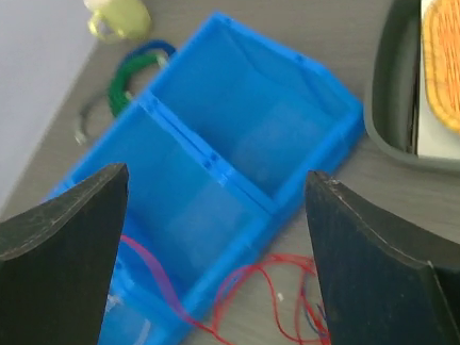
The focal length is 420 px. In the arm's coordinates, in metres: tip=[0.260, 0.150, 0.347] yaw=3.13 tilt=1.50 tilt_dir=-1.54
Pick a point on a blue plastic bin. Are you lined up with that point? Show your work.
Blue plastic bin: at (210, 213)
Spot straight below the gripper: (395, 326)
Error right in the image ≈ -0.196 m
Error up in the image ≈ 0.150 m
Image right, in the arm's axes = (cos(yaw), sin(yaw)) = (cos(3.13), sin(3.13)) = (-1.000, 0.012)
Image up, in the arm's axes = (-sin(yaw), cos(yaw)) = (-0.012, -1.000)
Move = error right * image right + error up * image up = -0.196 * (-1.000, 0.012) + 0.150 * (-0.012, -1.000) = (0.194, -0.152) m
Goal = tip + move = (0.260, 0.150) + (0.194, -0.152) = (0.454, -0.002) m
Distance to move = sqrt(0.194^2 + (-0.152)^2) = 0.246 m
Lined up (within 0.02 m)? 0.246 >= 0.02, so no
